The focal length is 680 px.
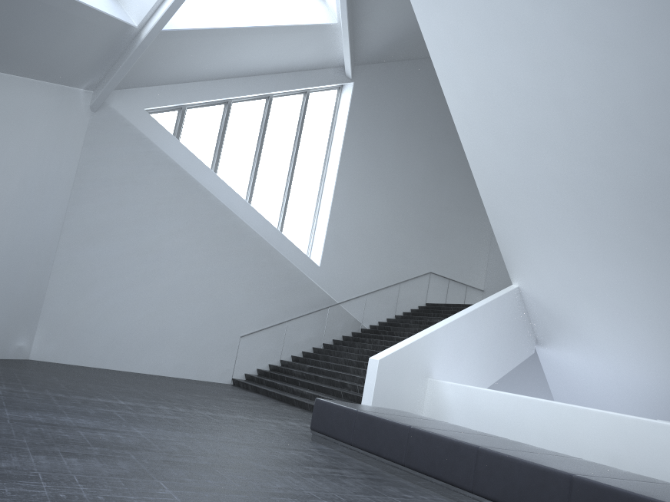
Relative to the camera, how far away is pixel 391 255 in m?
22.4

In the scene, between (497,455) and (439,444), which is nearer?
(497,455)

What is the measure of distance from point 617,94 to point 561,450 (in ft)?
17.8

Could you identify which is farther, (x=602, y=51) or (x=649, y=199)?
(x=649, y=199)

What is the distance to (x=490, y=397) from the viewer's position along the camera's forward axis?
11.9m

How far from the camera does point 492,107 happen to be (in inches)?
508

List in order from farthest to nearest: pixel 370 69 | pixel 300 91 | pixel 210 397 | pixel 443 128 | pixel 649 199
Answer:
pixel 443 128 → pixel 370 69 → pixel 300 91 → pixel 210 397 → pixel 649 199

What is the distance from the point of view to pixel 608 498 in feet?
16.8

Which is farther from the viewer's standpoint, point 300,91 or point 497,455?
point 300,91

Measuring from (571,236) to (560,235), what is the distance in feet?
1.05

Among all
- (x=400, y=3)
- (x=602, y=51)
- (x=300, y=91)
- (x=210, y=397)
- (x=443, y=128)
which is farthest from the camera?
(x=443, y=128)

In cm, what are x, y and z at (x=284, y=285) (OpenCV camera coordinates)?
(-142, 99, 1928)

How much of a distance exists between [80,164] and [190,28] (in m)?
3.85

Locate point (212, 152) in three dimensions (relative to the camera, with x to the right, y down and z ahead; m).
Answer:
(-3.27, -2.64, 18.29)

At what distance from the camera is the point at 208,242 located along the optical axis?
1752cm

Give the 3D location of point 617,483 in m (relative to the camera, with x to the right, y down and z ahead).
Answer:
(2.23, 1.84, 5.34)

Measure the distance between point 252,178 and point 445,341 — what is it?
25.7 feet

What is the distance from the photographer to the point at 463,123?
14111 mm

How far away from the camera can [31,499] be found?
165 inches

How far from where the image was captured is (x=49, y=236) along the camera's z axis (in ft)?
47.5

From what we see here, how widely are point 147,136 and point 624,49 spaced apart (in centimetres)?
1096

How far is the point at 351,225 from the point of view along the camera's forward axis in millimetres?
21088

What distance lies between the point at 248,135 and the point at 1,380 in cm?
1071
